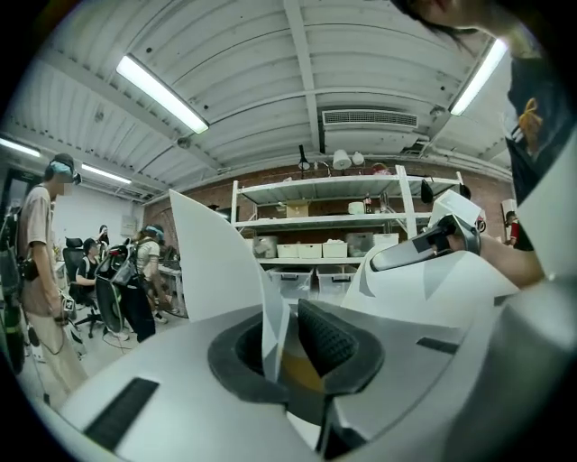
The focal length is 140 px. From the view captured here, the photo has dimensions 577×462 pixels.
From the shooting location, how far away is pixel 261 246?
4.932 feet

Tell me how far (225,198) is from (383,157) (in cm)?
292.4

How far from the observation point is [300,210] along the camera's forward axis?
1.490 meters

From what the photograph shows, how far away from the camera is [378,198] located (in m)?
1.851

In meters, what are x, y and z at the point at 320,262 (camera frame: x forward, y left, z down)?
(1.346, -0.306, 0.312)

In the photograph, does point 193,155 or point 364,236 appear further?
point 193,155

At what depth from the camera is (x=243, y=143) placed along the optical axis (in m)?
2.100

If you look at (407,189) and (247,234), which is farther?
(247,234)

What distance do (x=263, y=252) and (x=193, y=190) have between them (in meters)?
2.672

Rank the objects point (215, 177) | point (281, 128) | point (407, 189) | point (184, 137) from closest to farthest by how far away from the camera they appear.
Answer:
point (407, 189), point (184, 137), point (281, 128), point (215, 177)

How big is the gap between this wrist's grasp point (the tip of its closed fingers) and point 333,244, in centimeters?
131.2

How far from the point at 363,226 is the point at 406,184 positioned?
0.794 m

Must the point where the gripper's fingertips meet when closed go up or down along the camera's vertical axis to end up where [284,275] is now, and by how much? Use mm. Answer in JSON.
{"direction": "down", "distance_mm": 392}

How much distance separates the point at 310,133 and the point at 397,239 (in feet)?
6.514

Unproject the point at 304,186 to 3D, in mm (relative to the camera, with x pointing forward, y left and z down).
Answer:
(1563, -166, -533)

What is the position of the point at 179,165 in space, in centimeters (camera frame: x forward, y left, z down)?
(239.8, 247.4, -147.9)

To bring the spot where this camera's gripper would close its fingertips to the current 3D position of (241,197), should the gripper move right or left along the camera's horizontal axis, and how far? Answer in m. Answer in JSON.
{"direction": "left", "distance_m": 0.911}

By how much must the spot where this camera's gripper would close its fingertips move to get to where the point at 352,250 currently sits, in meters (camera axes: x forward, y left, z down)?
(1.231, -0.644, 0.144)

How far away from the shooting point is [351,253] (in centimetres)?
134.6

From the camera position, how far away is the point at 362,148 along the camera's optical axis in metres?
1.789

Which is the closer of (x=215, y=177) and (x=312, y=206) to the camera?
(x=312, y=206)

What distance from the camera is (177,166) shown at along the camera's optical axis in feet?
7.852

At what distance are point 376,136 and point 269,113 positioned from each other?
153.0 cm

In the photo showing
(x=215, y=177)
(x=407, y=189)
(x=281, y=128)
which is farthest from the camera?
(x=215, y=177)

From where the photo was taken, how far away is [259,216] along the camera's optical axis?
2.258m

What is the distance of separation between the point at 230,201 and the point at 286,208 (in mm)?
1492

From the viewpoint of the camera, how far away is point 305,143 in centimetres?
215.3
